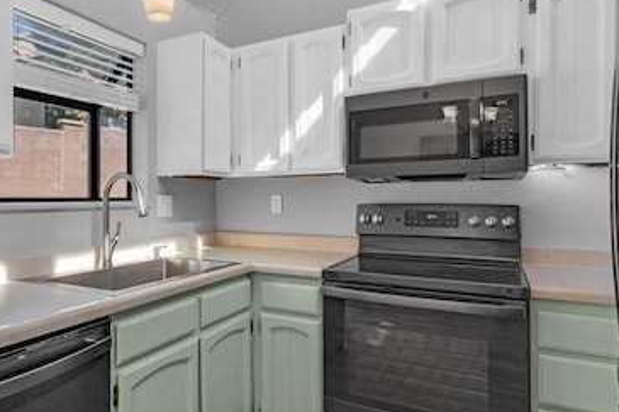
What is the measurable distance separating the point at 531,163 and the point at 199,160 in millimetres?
1569

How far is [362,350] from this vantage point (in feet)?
6.66

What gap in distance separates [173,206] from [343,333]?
1.27 m

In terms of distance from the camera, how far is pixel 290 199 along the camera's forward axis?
2923 millimetres

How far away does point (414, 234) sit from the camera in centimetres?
252

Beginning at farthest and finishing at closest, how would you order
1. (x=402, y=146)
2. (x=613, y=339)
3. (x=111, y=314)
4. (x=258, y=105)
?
(x=258, y=105)
(x=402, y=146)
(x=613, y=339)
(x=111, y=314)

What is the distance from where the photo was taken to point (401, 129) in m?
2.23

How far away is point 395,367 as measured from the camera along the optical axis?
197cm

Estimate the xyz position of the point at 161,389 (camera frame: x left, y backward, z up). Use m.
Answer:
(0.54, -1.63, -0.66)

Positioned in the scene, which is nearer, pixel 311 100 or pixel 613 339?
pixel 613 339

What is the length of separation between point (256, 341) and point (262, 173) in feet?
3.00

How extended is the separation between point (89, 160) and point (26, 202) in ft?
1.55

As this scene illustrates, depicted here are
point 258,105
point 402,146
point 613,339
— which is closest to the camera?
point 613,339

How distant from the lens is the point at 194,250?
278 centimetres

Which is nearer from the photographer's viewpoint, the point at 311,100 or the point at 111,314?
the point at 111,314

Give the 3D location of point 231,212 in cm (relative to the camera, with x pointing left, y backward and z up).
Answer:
(54, -309, -5)

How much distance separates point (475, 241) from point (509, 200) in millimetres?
265

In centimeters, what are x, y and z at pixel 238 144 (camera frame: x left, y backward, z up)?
(43, -268, 36)

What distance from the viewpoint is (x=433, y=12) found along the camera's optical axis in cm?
219

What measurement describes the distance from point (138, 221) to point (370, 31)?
1.52 metres

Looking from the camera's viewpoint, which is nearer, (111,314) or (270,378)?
(111,314)

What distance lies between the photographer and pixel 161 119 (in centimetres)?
254

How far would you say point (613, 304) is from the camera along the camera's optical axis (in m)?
1.75
